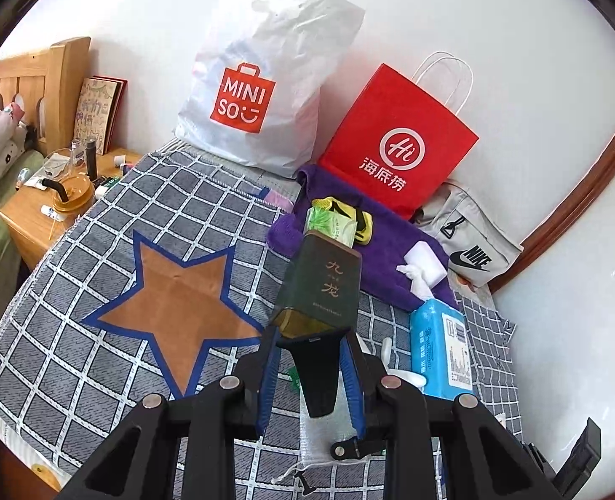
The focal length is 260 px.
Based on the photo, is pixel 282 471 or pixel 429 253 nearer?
pixel 282 471

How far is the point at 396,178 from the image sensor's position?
0.470m

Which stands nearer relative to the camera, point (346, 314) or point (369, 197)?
point (346, 314)

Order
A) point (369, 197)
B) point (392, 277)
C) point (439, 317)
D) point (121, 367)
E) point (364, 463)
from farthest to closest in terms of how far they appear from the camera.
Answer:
1. point (369, 197)
2. point (392, 277)
3. point (439, 317)
4. point (364, 463)
5. point (121, 367)

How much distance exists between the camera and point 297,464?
0.181 meters

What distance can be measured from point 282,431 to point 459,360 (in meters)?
0.258

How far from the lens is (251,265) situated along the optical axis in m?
0.308

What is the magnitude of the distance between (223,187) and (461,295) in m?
0.551

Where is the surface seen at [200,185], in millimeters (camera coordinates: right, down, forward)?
(-158, -98, 355)

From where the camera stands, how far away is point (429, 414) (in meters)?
0.061

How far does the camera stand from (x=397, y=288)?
0.360 meters

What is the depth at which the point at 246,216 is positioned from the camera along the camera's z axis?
357mm

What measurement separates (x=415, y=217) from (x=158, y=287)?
0.539m

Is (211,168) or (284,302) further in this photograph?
(211,168)

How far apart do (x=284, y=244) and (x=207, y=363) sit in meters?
0.178

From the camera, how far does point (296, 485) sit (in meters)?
0.166

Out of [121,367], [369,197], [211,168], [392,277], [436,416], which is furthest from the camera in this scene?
[369,197]

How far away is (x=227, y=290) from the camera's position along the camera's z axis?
0.896 feet

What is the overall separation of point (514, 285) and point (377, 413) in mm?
910

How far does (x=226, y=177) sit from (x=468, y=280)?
620 mm

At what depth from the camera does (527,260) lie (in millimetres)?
635

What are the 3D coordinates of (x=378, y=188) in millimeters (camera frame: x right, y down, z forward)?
(139, -123, 490)

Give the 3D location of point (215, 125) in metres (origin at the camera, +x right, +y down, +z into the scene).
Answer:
(-0.145, -0.200, 0.361)
